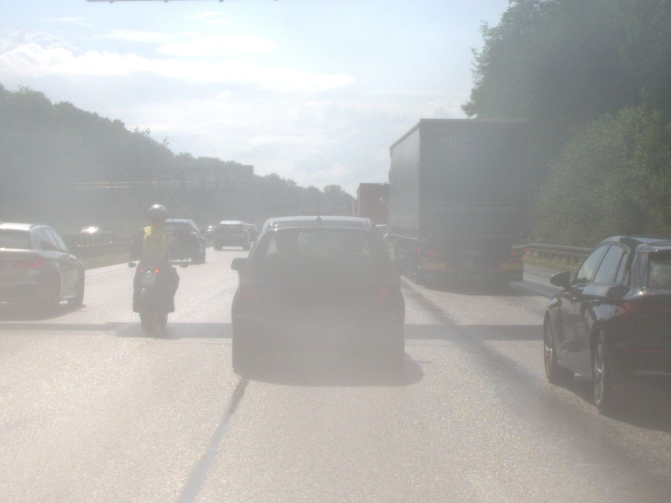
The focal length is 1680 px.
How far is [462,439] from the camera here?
467 inches

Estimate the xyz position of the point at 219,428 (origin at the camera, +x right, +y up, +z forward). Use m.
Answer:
(-0.85, -1.30, 12.39)

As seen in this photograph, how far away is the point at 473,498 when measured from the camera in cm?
942

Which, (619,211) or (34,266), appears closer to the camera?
(34,266)

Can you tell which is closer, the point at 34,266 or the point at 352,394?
the point at 352,394

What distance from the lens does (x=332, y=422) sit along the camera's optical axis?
42.8ft

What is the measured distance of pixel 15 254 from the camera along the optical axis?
2593 cm

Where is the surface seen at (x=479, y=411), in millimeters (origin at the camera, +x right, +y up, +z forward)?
(1177, -1299, 13728)

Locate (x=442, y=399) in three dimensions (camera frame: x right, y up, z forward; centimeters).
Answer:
(93, -127, 1455)

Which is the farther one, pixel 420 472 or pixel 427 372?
pixel 427 372

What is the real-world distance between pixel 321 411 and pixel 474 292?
85.0 ft

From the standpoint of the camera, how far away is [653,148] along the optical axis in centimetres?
6585

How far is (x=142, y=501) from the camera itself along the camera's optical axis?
927cm

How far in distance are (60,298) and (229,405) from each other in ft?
41.2

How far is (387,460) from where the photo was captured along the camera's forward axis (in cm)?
1084

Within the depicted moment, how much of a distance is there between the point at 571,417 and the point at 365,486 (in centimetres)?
395

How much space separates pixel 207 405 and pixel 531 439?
3217mm

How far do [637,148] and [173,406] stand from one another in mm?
58850

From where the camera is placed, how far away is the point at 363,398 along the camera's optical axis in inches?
568

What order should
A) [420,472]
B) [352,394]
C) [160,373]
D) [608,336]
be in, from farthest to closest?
[160,373], [352,394], [608,336], [420,472]

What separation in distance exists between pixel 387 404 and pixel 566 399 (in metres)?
1.66

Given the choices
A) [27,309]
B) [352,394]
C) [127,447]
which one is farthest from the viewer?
[27,309]

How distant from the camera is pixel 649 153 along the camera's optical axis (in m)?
68.6
